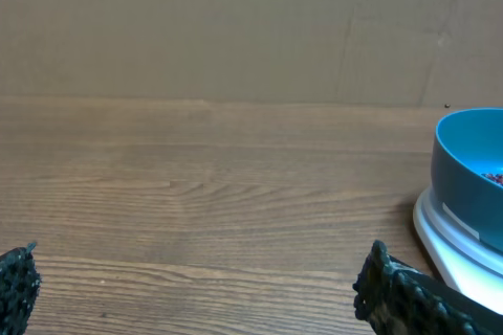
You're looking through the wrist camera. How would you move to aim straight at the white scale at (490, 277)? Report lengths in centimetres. 21.8 cm to the right / 12.9 cm down
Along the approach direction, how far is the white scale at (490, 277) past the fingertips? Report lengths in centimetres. 11.6 cm
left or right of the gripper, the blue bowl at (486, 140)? right
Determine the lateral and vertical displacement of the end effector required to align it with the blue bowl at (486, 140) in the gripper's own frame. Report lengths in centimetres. 28.1 cm to the right / 6.9 cm down
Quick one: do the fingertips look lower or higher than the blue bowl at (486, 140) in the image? lower
